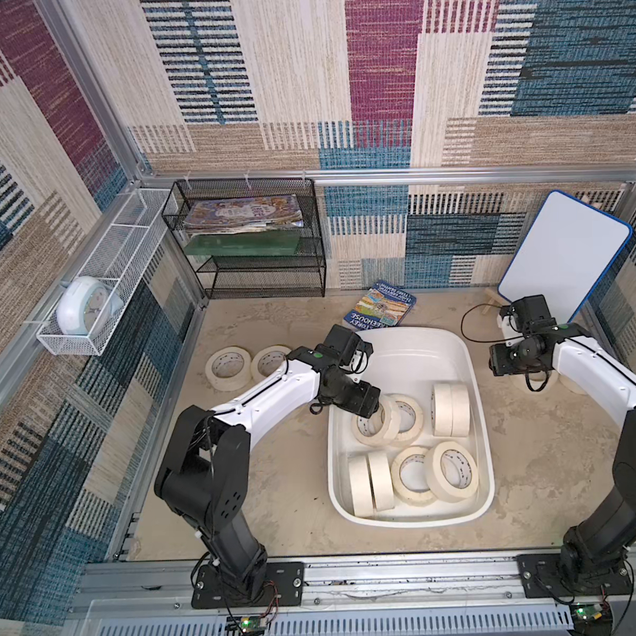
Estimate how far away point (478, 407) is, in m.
0.885
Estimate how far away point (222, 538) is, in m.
0.739
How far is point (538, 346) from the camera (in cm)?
67.3
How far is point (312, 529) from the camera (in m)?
0.816
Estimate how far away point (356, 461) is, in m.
0.789
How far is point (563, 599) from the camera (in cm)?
72.2
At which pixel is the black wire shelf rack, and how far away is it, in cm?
(280, 254), 95.5 cm
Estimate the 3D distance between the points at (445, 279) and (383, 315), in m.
0.256
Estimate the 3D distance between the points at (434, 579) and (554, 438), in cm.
41.3
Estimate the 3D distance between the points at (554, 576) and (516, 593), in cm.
7.8
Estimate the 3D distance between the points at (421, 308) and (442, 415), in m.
0.427
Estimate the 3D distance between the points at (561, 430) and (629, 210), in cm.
59.1
